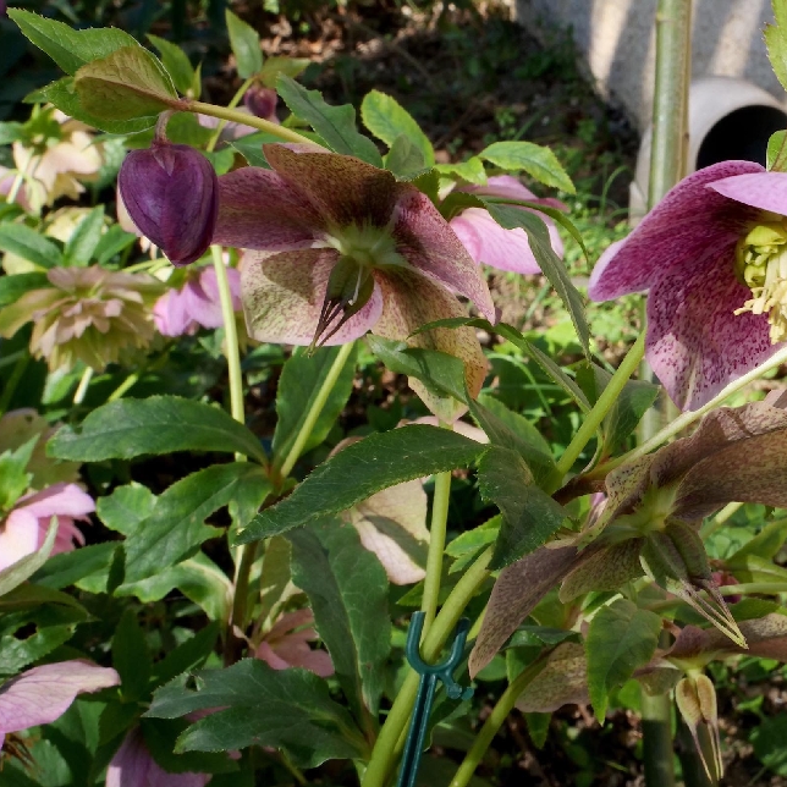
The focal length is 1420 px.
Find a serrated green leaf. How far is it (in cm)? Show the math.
Position in the image: (366, 475)
Endpoints: (236, 537), (471, 439)
Size in pixels = √((471 − 236)² + (537 − 439)²) = 255 px
Real size ≈ 4.2 cm
Depth = focal length × real size ÷ size in pixels = 1420 × 4.2 ÷ 255 = 23.4 cm
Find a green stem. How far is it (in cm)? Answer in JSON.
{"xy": [468, 766], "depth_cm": 29.7}
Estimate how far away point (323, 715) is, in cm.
29.9
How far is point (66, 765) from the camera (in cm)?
36.6
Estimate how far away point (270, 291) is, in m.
0.285
